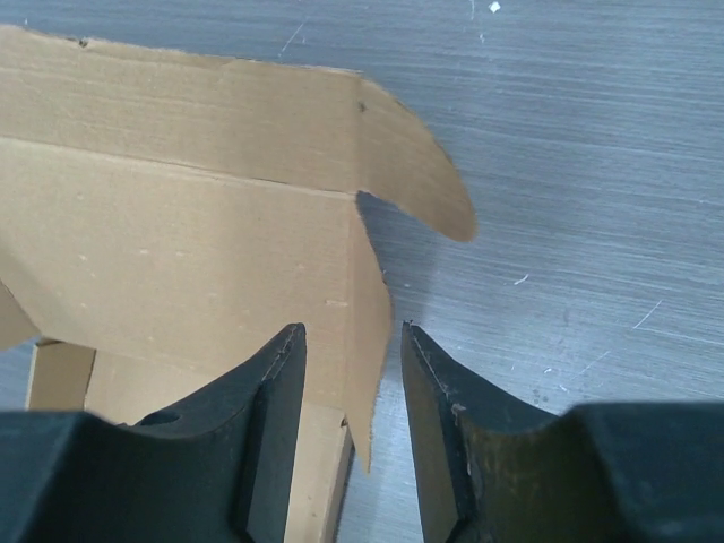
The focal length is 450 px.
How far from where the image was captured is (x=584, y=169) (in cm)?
33.0

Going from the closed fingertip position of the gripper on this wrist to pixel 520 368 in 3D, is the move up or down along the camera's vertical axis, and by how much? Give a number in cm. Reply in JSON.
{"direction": "down", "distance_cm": 5.4}

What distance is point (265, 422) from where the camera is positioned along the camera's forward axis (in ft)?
0.276

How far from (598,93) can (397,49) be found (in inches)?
6.15

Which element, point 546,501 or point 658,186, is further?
point 658,186

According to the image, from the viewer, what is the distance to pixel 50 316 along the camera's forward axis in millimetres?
317

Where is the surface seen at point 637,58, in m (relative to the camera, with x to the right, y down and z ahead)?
(0.204, -0.159, 0.319)

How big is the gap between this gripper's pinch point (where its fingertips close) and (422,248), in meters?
0.219

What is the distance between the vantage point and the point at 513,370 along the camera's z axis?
0.347m

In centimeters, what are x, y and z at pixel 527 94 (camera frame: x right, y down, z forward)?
(13.1, -13.9, 33.6)

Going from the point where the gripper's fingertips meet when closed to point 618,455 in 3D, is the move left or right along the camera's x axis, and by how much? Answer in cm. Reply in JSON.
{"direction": "right", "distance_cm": 2.1}

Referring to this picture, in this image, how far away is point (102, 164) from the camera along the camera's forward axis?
0.655ft

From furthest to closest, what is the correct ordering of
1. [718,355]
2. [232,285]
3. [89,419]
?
[718,355] > [232,285] > [89,419]

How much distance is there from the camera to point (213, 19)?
385 millimetres

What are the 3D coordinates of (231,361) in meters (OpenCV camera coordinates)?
(-0.083, 0.056, 0.296)

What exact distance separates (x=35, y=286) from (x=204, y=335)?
0.120 meters

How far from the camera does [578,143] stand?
330mm

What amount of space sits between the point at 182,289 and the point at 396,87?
9.05 inches

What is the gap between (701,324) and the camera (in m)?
0.319

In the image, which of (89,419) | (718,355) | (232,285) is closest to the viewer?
(89,419)

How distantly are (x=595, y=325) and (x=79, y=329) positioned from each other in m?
0.381

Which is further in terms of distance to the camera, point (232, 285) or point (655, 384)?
point (655, 384)

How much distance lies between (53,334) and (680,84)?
496 mm

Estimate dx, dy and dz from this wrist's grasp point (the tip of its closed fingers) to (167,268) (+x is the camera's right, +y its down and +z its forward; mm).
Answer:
(-102, -22, 96)

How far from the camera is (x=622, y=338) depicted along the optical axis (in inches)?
12.99
